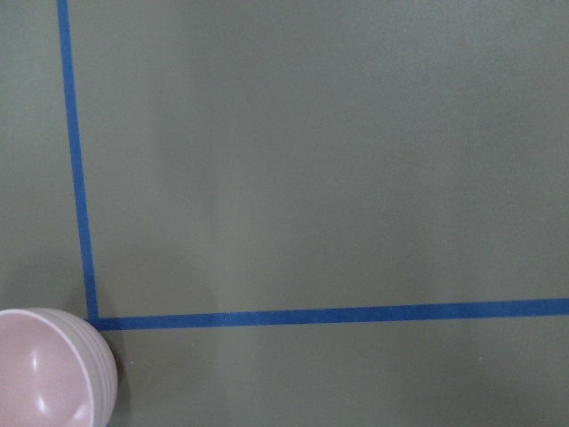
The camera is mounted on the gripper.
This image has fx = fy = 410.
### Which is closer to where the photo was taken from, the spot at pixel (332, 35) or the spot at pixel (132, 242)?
spot at pixel (332, 35)

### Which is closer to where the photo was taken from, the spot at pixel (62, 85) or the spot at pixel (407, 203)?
spot at pixel (407, 203)

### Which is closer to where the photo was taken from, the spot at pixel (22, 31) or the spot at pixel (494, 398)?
spot at pixel (494, 398)

